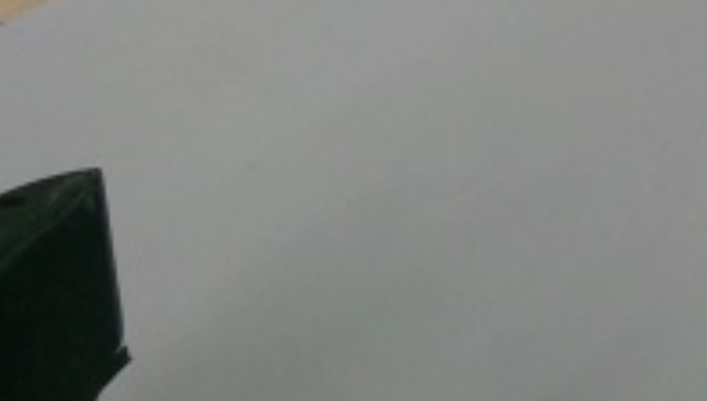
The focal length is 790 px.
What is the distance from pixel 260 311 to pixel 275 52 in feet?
0.395

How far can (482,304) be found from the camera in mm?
226

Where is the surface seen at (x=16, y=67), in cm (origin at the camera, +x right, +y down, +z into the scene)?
(-14.0, -5.6, 33.9)

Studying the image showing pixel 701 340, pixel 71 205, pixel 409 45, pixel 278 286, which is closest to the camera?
pixel 71 205

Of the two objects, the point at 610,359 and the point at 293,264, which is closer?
the point at 610,359

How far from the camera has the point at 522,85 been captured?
28.1 centimetres

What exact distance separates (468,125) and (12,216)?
0.674ft

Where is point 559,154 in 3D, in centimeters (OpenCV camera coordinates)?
(6.8, -1.5, 25.7)

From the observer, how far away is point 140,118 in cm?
30.4

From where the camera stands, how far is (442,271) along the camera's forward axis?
9.29 inches

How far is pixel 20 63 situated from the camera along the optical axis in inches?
13.38

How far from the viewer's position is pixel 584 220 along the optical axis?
23.8 centimetres

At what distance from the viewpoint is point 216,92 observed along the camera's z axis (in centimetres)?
30.6

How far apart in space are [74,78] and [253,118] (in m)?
0.086

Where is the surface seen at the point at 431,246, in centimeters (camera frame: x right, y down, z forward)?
(2.4, 1.4, 24.3)

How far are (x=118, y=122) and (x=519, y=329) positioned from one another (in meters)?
0.172

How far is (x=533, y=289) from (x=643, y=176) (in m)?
0.055

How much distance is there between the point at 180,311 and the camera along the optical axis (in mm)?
244

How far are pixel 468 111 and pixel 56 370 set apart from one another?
0.696 feet

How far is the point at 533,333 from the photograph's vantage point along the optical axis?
21.8 cm

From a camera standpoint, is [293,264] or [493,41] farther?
[493,41]

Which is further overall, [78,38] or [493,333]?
[78,38]

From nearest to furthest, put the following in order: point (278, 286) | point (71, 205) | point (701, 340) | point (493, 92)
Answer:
point (71, 205) → point (701, 340) → point (278, 286) → point (493, 92)
